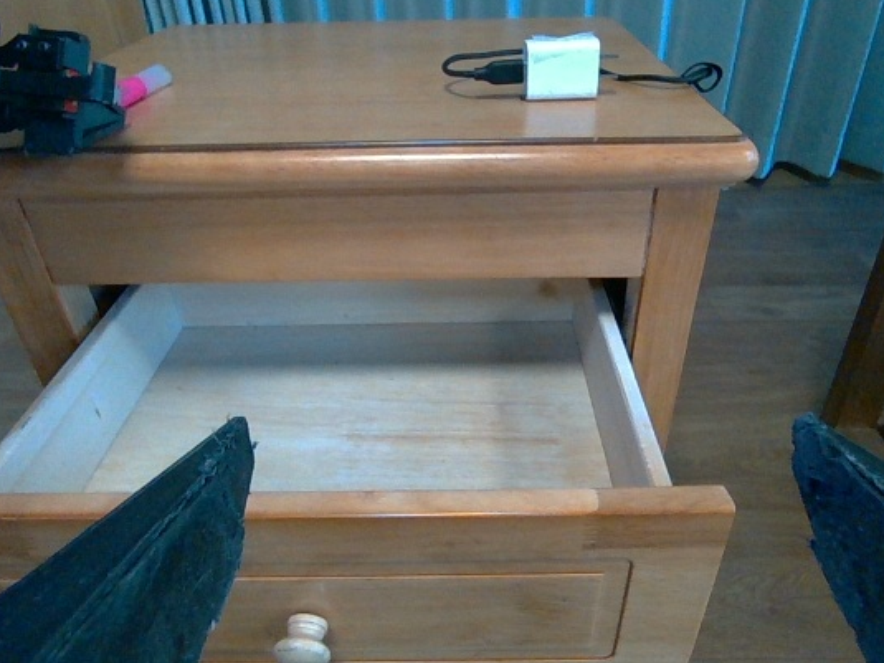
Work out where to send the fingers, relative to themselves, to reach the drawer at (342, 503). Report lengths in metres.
0.055 to the left / 0.143 down / 0.114 forward
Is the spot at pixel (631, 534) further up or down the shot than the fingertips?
down
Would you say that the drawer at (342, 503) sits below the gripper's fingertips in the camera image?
yes
